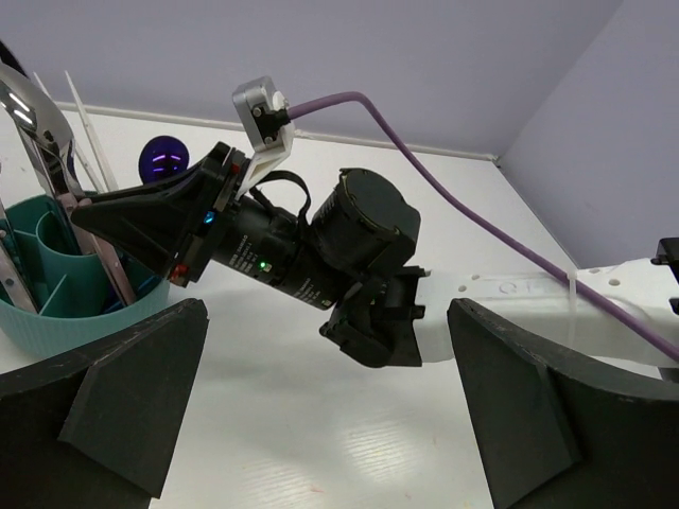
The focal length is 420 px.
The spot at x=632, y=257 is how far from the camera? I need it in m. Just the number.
0.791
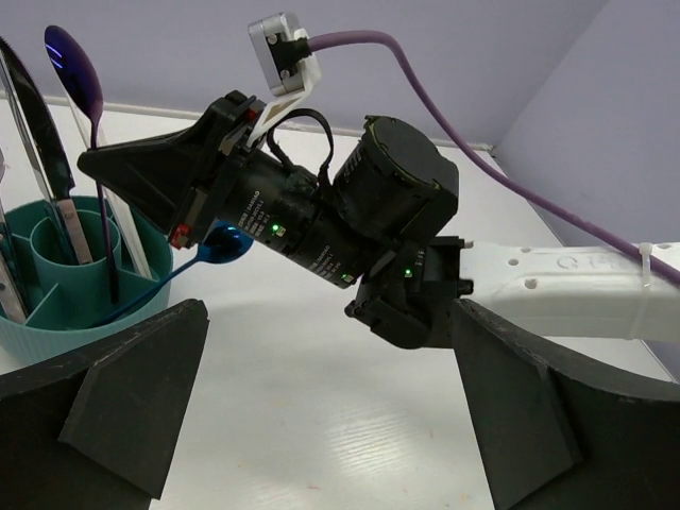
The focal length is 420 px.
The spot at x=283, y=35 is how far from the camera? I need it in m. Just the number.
0.225
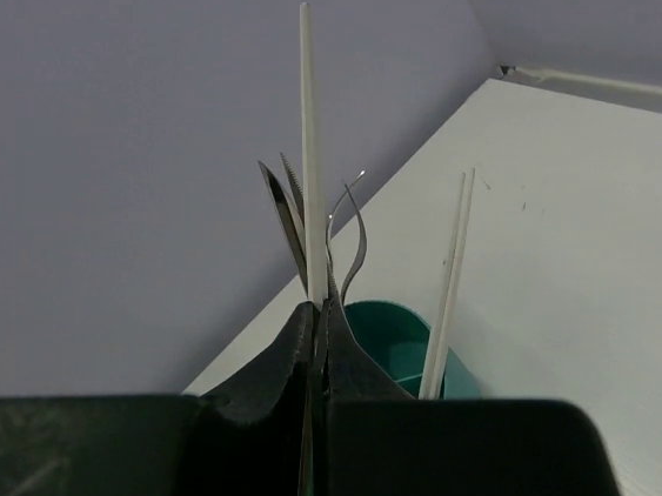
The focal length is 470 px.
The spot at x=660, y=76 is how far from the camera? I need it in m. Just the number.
0.435
